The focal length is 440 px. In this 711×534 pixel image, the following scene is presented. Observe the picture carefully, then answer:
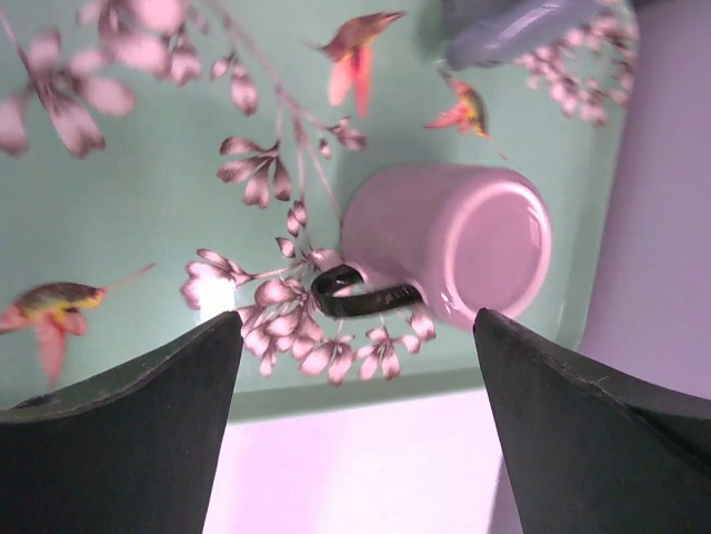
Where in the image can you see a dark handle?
(361, 293)

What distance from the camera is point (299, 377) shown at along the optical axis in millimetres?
271

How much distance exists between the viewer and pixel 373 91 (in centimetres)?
25.9

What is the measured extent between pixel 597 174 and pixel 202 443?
363mm

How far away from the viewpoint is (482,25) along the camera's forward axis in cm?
24.4

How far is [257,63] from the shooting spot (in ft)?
0.740

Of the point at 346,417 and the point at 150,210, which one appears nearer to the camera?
the point at 150,210

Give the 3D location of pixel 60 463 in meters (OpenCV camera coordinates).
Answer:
(-0.043, 0.027, 0.061)

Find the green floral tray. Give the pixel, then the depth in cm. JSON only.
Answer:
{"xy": [133, 223], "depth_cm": 21.3}

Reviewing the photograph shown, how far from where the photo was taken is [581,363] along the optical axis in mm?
95

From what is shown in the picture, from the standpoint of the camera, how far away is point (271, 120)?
234mm

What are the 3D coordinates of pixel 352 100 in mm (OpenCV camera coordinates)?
(-5, -98, 253)

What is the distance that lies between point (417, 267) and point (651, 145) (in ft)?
0.865

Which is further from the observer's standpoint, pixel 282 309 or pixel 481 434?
pixel 481 434

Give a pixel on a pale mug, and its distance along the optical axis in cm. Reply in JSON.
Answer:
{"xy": [450, 239], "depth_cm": 19.2}

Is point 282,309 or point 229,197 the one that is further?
point 282,309

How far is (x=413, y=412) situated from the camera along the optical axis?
32.5cm

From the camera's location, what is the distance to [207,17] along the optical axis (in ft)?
0.691

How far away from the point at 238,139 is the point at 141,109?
47mm

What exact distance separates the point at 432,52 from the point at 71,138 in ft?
0.681
